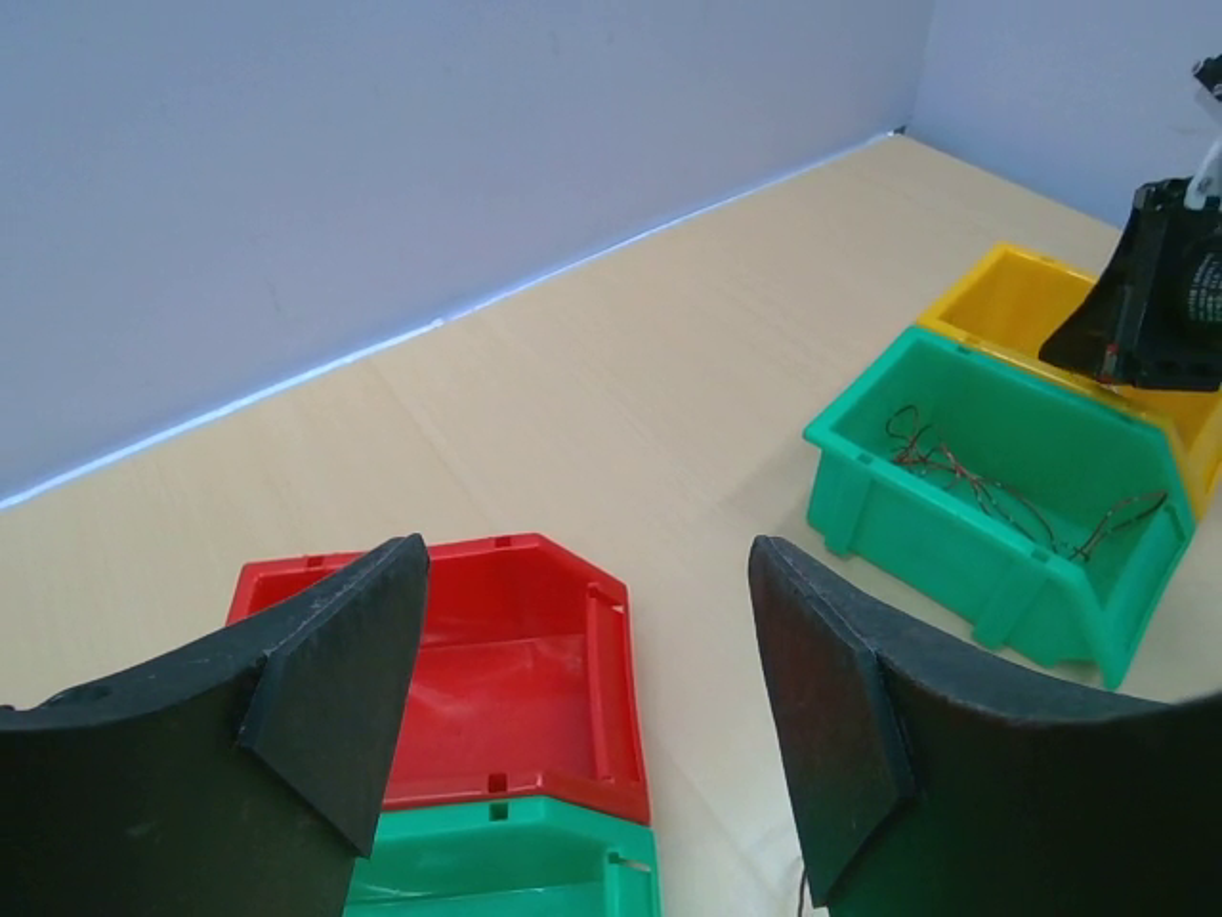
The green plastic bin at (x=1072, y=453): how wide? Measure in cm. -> 13.2 cm.
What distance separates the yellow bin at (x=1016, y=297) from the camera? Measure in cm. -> 49.9 cm.
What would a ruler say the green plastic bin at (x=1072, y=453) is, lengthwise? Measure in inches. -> 7.7 in.
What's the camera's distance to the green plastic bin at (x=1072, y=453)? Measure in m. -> 0.407 m.
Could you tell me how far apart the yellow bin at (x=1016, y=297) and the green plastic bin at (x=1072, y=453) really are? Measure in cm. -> 14.3 cm.
